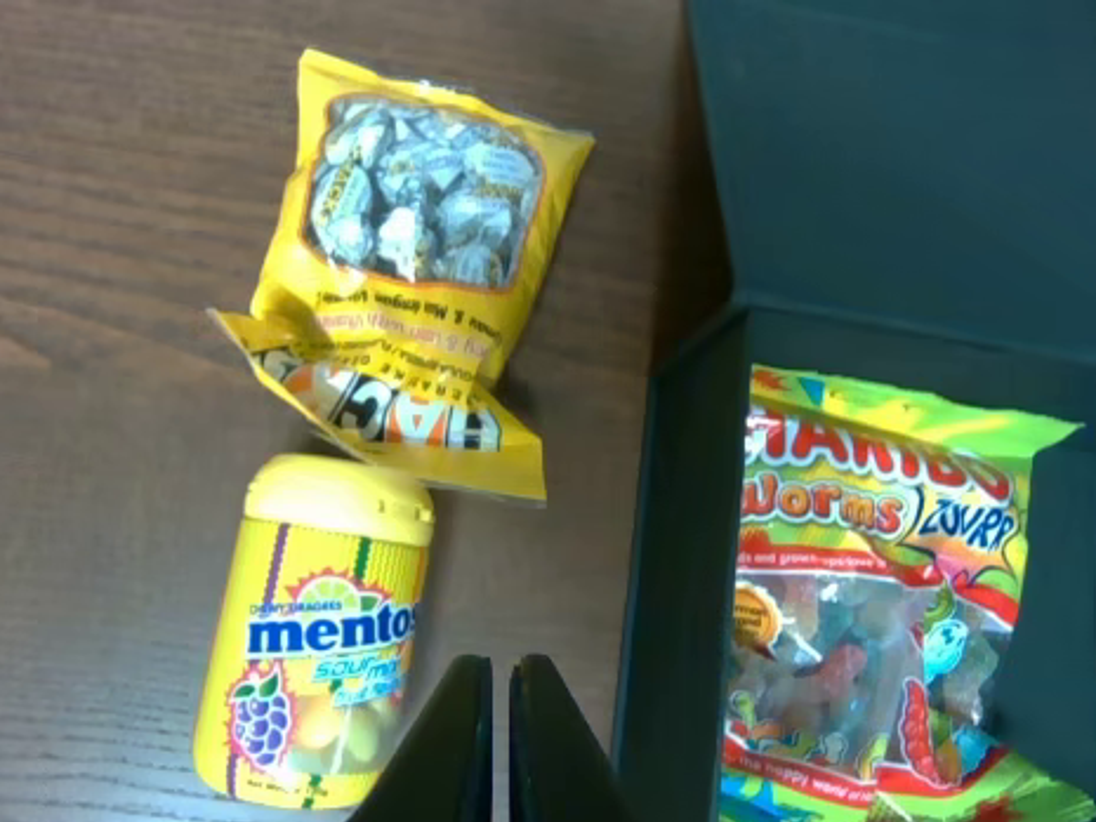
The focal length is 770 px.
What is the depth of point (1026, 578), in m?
0.284
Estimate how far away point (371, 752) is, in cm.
20.8
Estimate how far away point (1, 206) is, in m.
0.273
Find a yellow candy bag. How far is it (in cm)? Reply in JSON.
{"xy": [430, 187], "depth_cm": 25.6}
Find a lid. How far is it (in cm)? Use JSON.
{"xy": [340, 495], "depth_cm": 21.1}
